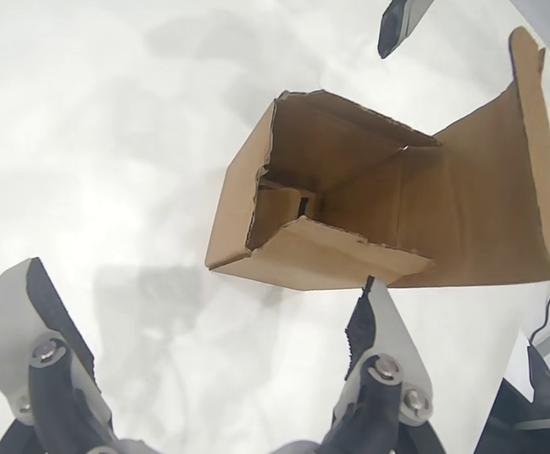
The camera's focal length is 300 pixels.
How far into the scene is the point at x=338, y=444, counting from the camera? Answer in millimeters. about 62 millimeters
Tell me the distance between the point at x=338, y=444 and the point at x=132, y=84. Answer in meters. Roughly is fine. about 0.24 meters
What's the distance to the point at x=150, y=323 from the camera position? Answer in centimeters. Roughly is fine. about 18 centimeters
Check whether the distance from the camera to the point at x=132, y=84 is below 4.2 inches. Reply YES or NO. NO
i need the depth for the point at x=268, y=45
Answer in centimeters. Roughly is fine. about 27 centimeters
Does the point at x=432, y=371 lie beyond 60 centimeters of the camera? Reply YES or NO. NO
